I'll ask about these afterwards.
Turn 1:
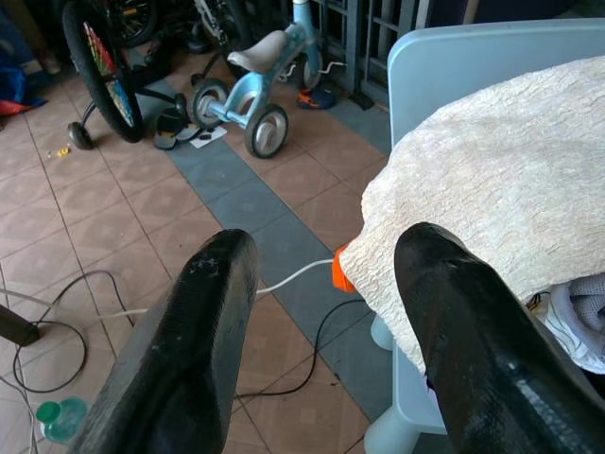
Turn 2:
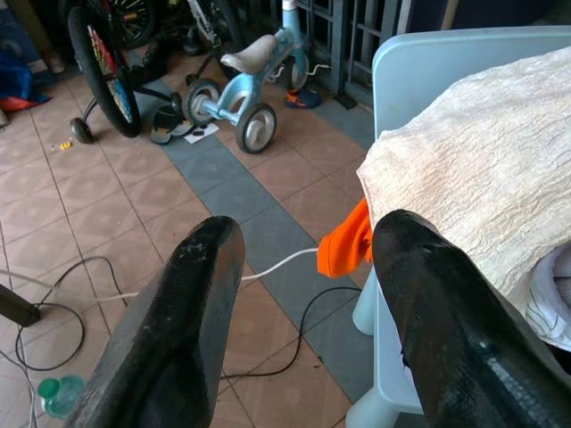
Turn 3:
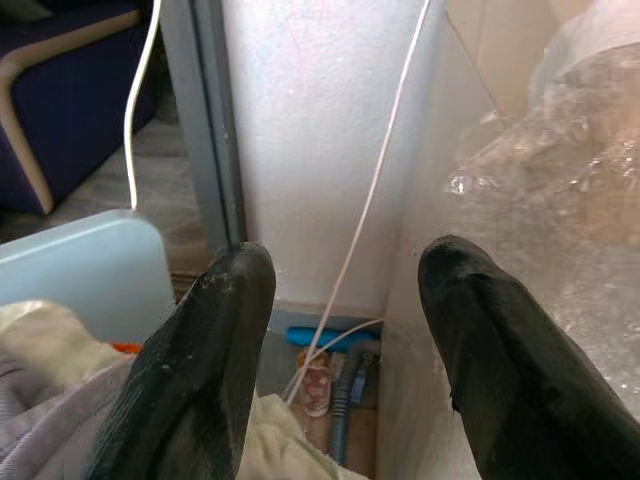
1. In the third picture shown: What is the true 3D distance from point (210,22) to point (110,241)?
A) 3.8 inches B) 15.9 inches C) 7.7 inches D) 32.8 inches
B
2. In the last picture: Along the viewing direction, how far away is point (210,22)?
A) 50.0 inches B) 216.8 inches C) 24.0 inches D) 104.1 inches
C
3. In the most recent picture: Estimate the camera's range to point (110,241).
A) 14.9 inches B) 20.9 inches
A
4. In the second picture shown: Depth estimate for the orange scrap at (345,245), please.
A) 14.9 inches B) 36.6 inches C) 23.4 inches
A
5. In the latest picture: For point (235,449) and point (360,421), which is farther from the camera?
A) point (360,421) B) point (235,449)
A
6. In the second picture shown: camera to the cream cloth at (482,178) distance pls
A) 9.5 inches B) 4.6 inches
A
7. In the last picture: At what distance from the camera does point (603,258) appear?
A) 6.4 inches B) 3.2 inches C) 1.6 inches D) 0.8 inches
A
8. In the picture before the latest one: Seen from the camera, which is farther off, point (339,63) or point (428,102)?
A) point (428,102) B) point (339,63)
B
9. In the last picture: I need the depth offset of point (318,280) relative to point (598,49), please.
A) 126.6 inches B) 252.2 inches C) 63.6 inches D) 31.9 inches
D
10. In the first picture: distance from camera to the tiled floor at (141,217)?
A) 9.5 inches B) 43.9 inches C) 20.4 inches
B
